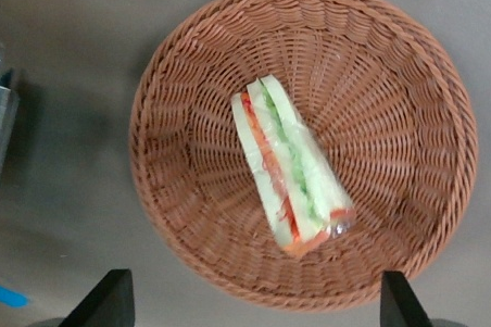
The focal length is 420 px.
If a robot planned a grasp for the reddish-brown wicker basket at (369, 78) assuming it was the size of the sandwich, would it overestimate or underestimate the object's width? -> underestimate
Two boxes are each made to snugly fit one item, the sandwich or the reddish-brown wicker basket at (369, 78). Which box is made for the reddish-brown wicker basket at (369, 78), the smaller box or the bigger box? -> the bigger box
